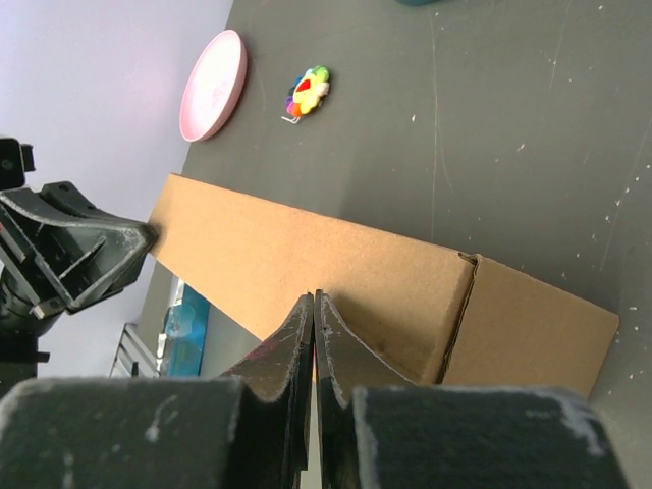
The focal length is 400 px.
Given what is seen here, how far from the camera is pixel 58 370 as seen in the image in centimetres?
74.1

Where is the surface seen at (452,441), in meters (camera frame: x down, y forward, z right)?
(0.015, 0.031, 0.010)

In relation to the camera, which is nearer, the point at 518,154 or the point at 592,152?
the point at 592,152

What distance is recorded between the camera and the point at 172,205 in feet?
0.903

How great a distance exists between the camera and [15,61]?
613 mm

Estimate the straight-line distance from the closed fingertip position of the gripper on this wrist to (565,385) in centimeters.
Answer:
14.5

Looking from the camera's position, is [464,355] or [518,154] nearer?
[464,355]

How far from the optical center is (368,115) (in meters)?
0.423

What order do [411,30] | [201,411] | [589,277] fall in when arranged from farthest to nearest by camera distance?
1. [411,30]
2. [589,277]
3. [201,411]

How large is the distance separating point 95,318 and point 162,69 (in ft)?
1.596

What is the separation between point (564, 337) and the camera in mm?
182

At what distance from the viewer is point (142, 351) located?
713 mm

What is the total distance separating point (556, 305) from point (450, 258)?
79mm

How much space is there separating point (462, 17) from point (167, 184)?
0.300 m

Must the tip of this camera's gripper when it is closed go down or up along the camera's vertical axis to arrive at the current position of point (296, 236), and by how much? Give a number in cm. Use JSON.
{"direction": "up", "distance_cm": 2.5}

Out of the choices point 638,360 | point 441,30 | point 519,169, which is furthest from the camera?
point 441,30

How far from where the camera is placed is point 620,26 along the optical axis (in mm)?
265

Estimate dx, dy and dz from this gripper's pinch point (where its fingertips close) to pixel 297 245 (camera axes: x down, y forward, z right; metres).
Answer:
(-0.021, 0.020, -0.008)

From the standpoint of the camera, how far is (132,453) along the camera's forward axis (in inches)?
1.17

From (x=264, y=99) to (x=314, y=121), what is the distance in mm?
143

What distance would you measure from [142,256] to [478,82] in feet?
0.997

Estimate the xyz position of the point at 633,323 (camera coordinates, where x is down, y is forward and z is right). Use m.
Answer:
(0.044, 0.228, 0.178)

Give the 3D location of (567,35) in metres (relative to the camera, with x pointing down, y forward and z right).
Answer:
(-0.156, 0.289, 0.177)

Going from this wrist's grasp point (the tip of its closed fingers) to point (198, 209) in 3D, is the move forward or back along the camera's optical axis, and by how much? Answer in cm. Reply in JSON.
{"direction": "forward", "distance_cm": 9.7}

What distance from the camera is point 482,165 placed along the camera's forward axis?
31.7 cm

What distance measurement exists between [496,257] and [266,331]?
0.651 ft

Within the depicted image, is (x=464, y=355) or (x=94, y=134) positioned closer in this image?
(x=464, y=355)
